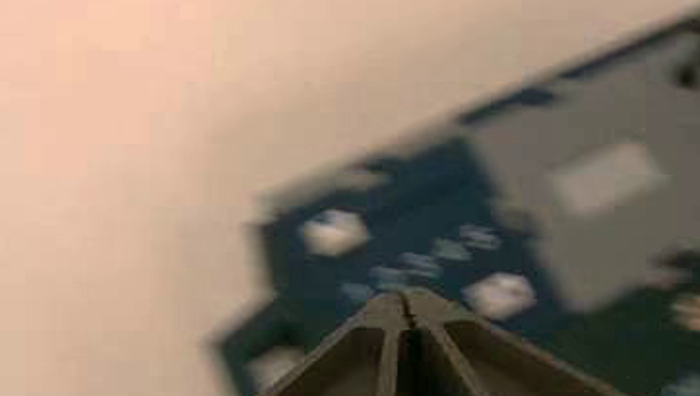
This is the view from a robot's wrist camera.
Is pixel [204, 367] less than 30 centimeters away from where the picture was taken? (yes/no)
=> No.
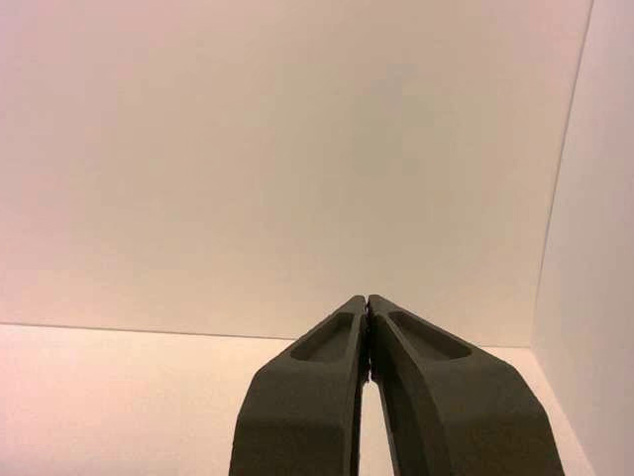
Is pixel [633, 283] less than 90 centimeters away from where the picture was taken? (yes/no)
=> Yes.
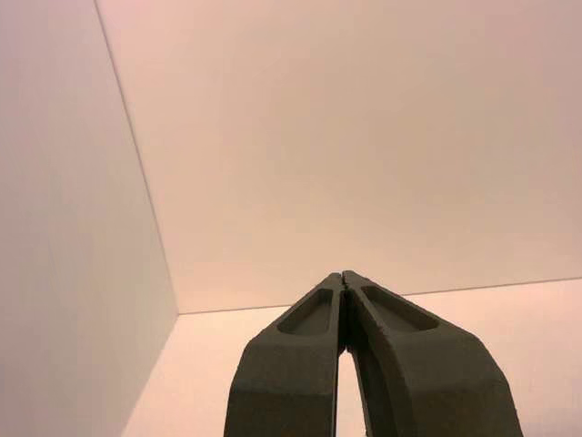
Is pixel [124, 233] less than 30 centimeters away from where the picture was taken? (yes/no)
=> No.
